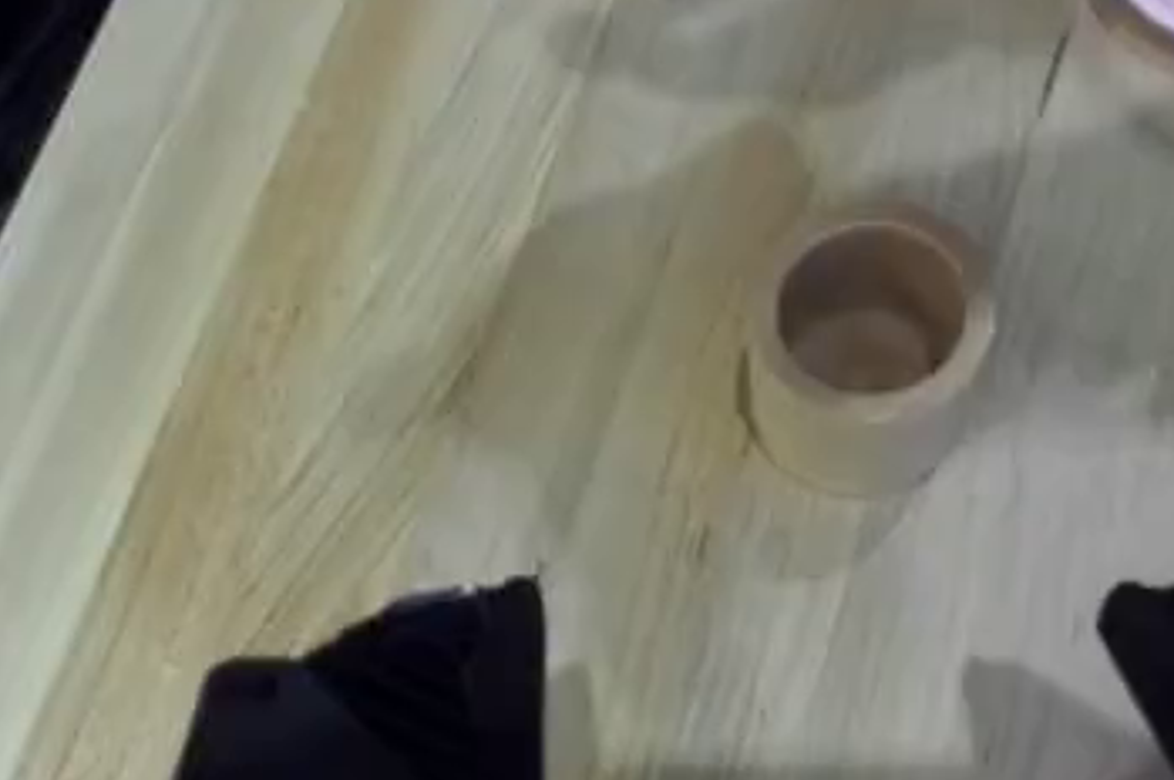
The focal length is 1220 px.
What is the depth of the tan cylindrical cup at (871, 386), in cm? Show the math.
True span: about 6.9 cm
Opposite edges: (871, 223), (871, 492)
Apparent span = 492 - 223 = 269 px
Distance from the camera = focal length * true span / apparent span = 1220 * 6.9 / 269 = 31.3 cm
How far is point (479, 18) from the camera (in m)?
0.405
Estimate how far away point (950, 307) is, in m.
0.298
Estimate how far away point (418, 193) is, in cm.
39.0
